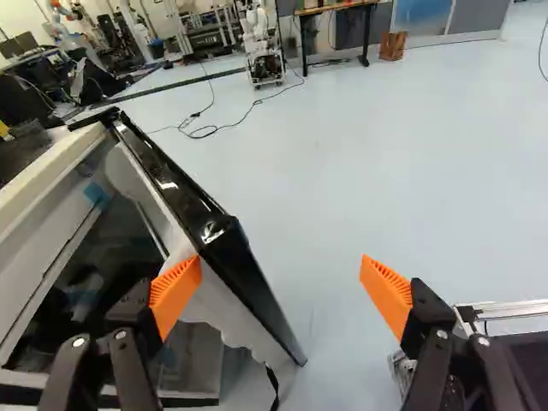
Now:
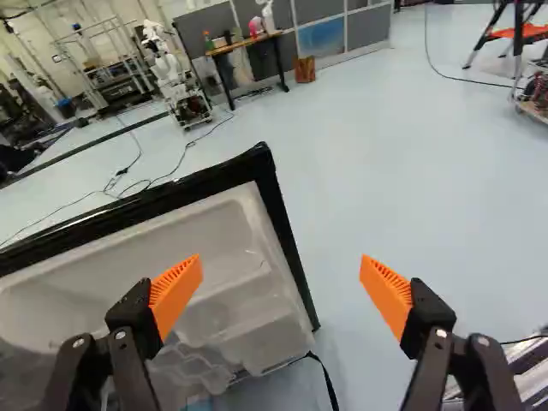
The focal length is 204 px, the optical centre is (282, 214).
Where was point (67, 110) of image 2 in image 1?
[157, 50]
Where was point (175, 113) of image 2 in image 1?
[251, 69]
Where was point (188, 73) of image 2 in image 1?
[273, 30]
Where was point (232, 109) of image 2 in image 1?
[304, 75]
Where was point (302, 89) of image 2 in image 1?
[384, 66]
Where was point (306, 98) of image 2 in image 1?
[384, 77]
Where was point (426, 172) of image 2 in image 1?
[491, 177]
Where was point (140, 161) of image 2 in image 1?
[211, 109]
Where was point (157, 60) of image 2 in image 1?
[248, 12]
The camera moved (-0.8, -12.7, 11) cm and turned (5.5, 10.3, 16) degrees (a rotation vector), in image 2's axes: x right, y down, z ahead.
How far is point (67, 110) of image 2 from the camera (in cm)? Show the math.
Same point in image 1: (157, 50)
Lens distortion: too large to triangulate
Depth by eye ≈ 504.0 cm
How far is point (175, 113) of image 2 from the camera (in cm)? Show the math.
Same point in image 1: (251, 69)
Lens distortion: small
Without the rotation = (251, 69) rotated by (-5.5, -10.3, -16) degrees = (179, 108)
Disparity in y = 108 − 113 = -5 px, too small to triangulate
Depth by eye ≈ 275.2 cm
